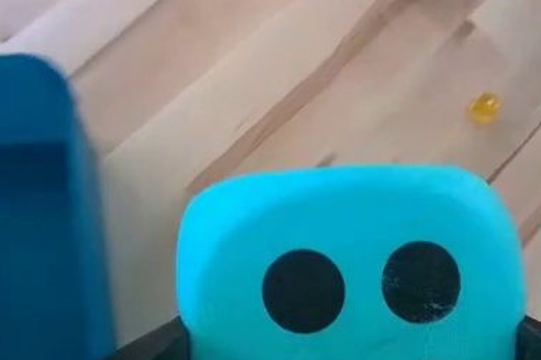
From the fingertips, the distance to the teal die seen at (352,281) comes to 18 millimeters.
